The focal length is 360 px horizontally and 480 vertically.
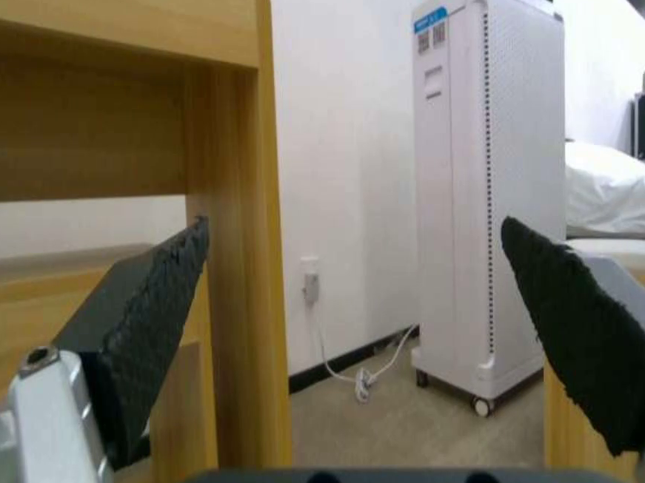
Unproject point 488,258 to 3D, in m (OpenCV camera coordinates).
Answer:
(0.520, 0.040, 1.115)

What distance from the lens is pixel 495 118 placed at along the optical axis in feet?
3.675

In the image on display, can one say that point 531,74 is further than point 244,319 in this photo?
Yes

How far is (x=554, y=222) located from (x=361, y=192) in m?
0.778

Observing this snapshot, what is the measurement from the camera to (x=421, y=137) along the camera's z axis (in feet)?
4.115

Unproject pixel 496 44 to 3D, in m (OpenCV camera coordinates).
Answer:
(0.543, -0.463, 1.097)

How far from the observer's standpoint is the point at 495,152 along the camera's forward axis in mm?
1130

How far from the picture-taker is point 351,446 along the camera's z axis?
109.4 cm

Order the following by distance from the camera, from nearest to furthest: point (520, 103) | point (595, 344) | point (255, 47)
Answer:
point (595, 344), point (255, 47), point (520, 103)

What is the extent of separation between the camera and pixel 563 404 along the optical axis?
0.815m

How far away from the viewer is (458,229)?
1.170 meters

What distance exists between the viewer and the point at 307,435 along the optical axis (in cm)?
116.1

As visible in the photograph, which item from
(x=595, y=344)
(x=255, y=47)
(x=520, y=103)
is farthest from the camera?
(x=520, y=103)

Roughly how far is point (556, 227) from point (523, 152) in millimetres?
319

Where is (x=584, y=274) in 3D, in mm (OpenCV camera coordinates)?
(65, 6, 87)

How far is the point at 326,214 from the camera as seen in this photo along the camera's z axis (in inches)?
59.73

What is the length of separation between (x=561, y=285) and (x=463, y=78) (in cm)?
115.7

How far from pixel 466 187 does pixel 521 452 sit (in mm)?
602

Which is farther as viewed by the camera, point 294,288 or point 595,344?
point 294,288

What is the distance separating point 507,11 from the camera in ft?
3.647

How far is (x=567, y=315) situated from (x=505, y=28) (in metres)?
1.259

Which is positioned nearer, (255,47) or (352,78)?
(255,47)

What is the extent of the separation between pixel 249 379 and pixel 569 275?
0.563 m
